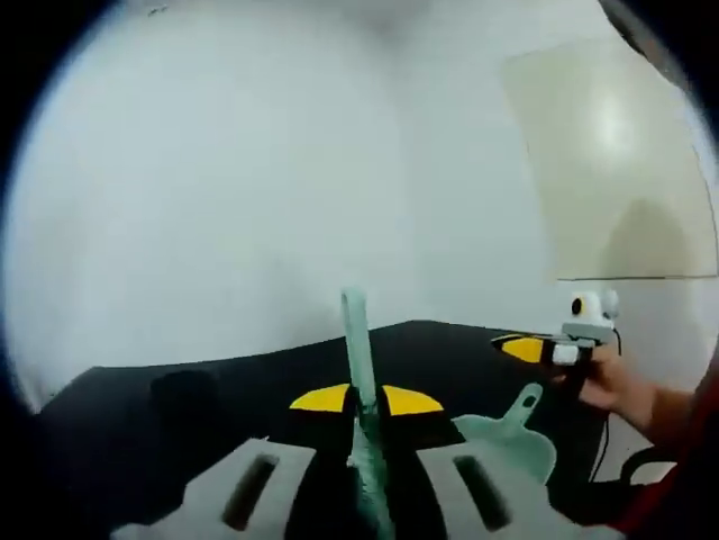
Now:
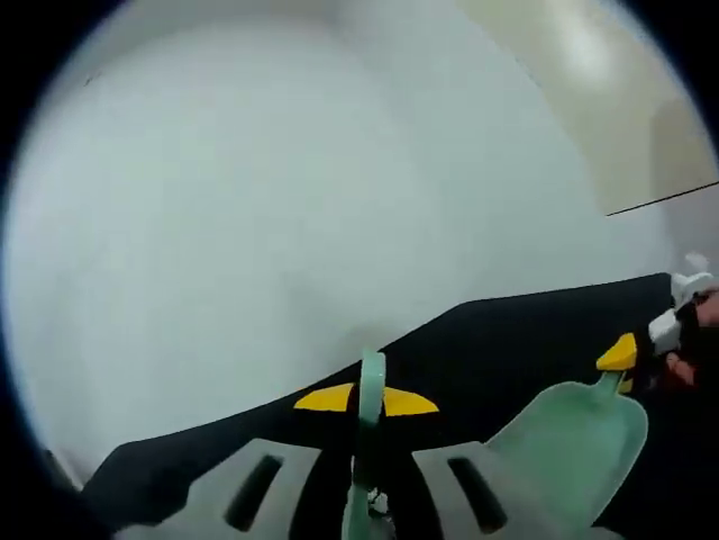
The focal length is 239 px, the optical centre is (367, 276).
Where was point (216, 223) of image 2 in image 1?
[235, 195]
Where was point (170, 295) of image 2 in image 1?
[179, 244]
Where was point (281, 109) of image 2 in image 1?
[315, 112]
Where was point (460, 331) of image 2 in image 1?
[407, 339]
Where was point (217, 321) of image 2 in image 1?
[213, 277]
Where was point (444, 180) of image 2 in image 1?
[431, 213]
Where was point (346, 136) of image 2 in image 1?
[361, 153]
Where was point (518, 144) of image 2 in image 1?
[501, 202]
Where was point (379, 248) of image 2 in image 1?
[360, 255]
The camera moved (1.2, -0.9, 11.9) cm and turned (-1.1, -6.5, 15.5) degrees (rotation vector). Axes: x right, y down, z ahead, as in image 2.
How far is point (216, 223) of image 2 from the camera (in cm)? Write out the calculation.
Same point in image 1: (235, 195)
Lens distortion: too large to triangulate
Estimated depth ≈ 47.6 cm
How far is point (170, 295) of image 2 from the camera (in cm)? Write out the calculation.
Same point in image 1: (179, 244)
Lens distortion: too large to triangulate
Estimated depth ≈ 40.7 cm
